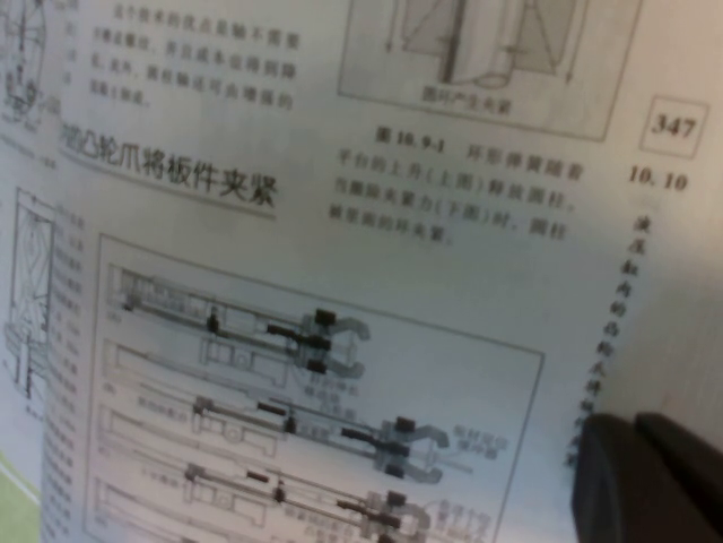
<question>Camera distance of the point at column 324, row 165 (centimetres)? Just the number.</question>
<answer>12.3</answer>
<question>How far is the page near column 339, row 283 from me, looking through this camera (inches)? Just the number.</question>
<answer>5.0</answer>
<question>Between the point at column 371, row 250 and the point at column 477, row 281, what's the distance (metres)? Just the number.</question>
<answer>0.020</answer>
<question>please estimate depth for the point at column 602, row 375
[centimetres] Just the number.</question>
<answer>11.9</answer>
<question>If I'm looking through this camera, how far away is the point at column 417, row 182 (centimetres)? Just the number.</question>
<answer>11.9</answer>
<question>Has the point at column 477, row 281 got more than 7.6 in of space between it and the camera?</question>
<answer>nope</answer>
